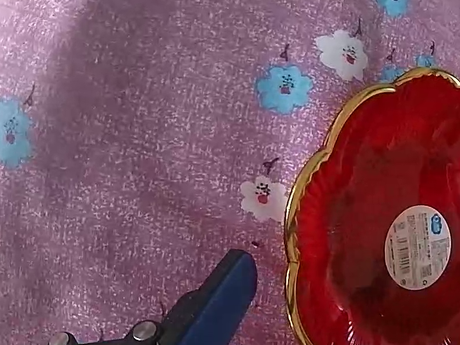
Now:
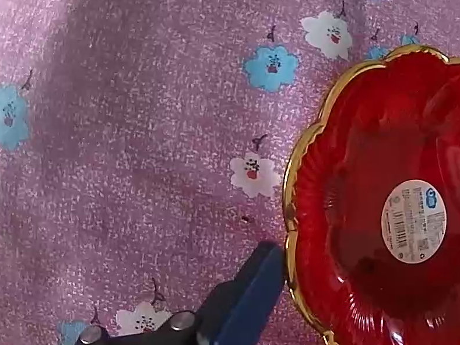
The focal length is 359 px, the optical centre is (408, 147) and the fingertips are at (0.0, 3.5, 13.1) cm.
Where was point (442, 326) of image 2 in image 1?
out of view
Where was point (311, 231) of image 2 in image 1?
[313, 258]
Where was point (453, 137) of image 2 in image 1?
out of view
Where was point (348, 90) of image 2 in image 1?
[356, 114]
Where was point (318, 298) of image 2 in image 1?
[317, 327]
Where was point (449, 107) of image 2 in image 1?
out of view
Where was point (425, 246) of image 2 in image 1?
[428, 273]
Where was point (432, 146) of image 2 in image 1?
[441, 171]
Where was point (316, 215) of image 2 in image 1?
[318, 241]
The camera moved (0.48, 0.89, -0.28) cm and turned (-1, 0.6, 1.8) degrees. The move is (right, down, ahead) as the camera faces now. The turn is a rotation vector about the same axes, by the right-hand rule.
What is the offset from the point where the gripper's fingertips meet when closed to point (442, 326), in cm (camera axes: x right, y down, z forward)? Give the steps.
Match in image 1: out of view, so can't triangulate
Depth ≈ 17.7 cm
Right of the camera ≈ 1.8 cm
Down from the camera ≈ 9.7 cm
From the fingertips = (right, down, depth) − fingertips = (1.8, 9.7, 17.7) − (0.0, 3.5, 13.1) = (1.8, 6.2, 4.6) cm
Would the fingertips close on that exact spot? no
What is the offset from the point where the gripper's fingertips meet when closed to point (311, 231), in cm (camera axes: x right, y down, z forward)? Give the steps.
Match in image 1: (313, 258)
Lens distortion: too large to triangulate
Depth ≈ 12.9 cm
Right of the camera ≈ -3.6 cm
Down from the camera ≈ 3.2 cm
From the fingertips = (right, down, depth) − fingertips = (-3.6, 3.2, 12.9) − (0.0, 3.5, 13.1) = (-3.6, -0.3, -0.2) cm
Would the fingertips close on that exact spot? maybe
